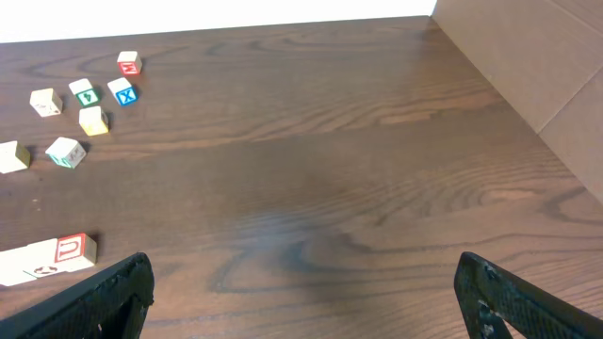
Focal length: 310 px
Going straight from the surface at <363, 124> to the surface at <43, 20> covers 643 mm.
Going straight from the surface at <268, 116> to the surface at <68, 314> covers 478 mm.
Going straight from the surface at <252, 206> to the surface at <293, 77> covers 289 mm.
